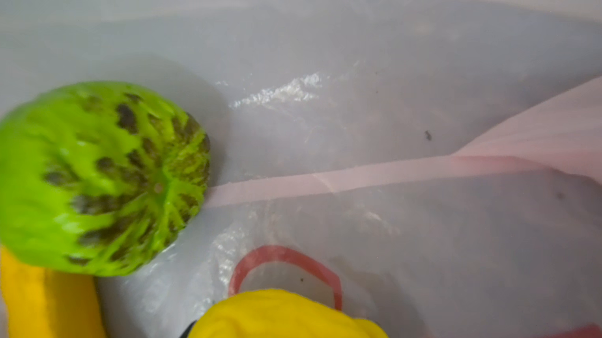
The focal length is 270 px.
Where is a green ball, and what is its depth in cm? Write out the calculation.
Pixel: (96, 180)
Edge pixels: (83, 273), (106, 81)
Size in pixels = sqrt((106 - 83)**2 + (273 - 81)**2) = 193 px
Physical size ~ 5.9 cm
Depth = focal length * physical size / size in pixels = 270 * 5.9 / 193 = 8.3 cm
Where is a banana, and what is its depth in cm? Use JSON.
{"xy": [47, 335], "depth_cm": 10.5}
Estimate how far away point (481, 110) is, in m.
0.114
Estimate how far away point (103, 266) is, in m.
0.084
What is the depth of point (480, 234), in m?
0.106
